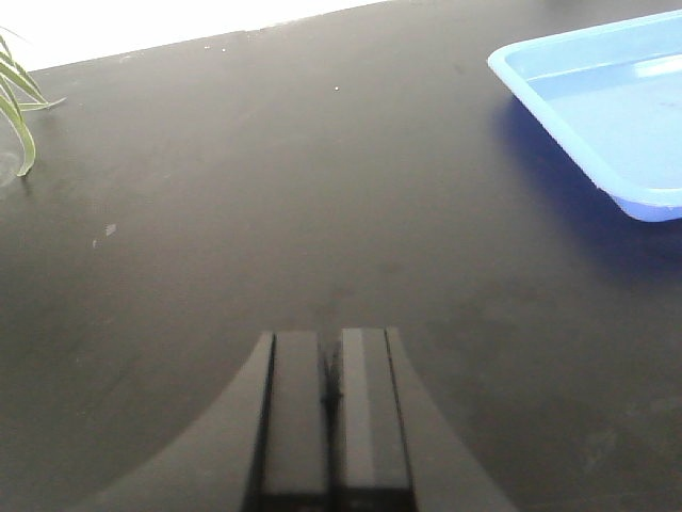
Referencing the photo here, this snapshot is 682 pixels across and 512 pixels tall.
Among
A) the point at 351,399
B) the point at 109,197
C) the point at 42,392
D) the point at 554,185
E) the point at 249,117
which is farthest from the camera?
the point at 249,117

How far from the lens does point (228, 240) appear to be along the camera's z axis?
36.9 centimetres

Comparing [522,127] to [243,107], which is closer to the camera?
[522,127]

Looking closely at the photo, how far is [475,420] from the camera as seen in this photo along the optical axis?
229 mm

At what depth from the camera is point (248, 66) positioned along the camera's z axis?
2.133ft

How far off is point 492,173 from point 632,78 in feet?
0.58

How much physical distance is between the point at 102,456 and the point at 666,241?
0.31 meters

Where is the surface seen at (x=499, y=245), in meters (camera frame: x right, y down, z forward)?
(0.100, 0.007, 0.313)

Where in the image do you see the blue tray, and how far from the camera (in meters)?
(596, 100), 0.423 meters

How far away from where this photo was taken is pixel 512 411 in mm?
230

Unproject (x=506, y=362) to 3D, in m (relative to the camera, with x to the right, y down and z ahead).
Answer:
(0.083, 0.060, 0.249)

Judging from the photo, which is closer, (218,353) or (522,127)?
(218,353)

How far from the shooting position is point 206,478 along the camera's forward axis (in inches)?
2.65

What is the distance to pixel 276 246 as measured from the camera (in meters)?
0.35

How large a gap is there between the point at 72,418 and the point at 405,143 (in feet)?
0.99

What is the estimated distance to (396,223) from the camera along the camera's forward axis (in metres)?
0.35

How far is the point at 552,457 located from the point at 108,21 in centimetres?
81.1

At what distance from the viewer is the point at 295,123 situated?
1.638 feet
